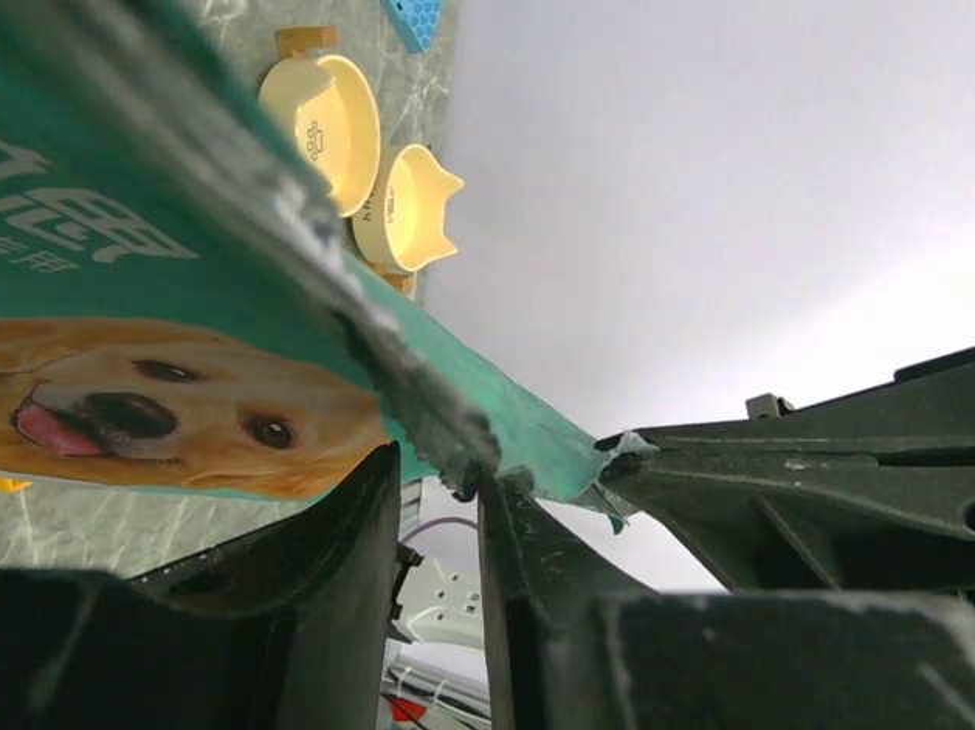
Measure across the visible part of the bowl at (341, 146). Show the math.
Actual span ≈ 12.6 cm
Opposite edges: (290, 59), (376, 177)
Apparent span = √((376 − 290)² + (177 − 59)²) = 146 px
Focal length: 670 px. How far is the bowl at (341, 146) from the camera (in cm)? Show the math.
Distance from the camera = focal length × actual span ÷ apparent span = 670 × 12.6 ÷ 146 = 57.8 cm
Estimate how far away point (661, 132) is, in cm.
77.6
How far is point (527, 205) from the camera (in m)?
0.839
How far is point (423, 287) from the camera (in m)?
0.866
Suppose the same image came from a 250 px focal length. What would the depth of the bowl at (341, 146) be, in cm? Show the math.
Distance from the camera = focal length × actual span ÷ apparent span = 250 × 12.6 ÷ 146 = 21.6 cm
